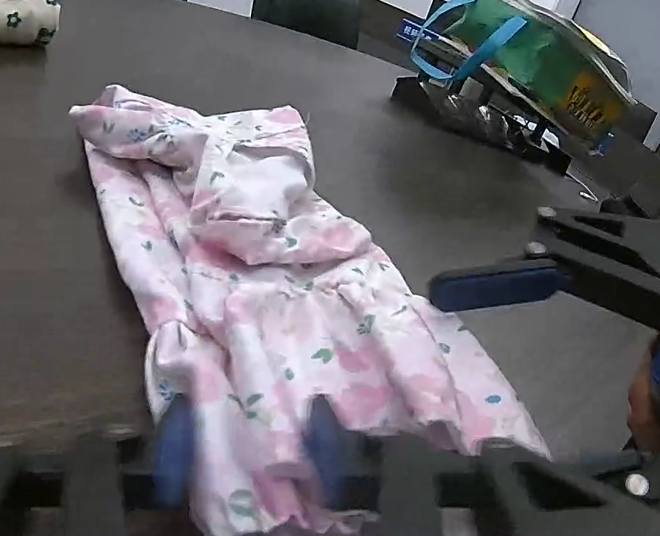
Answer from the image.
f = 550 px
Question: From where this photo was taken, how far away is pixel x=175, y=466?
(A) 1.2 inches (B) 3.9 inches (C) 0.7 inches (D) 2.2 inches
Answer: B

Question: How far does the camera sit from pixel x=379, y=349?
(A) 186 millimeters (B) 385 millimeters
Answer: A

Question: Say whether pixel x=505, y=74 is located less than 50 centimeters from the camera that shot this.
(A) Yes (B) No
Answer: B

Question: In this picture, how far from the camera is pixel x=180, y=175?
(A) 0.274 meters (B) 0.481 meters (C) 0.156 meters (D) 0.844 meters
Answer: A

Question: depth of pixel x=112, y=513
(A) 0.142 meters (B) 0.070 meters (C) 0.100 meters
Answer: B

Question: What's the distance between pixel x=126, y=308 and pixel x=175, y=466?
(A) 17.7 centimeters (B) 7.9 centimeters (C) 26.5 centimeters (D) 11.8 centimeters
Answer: D

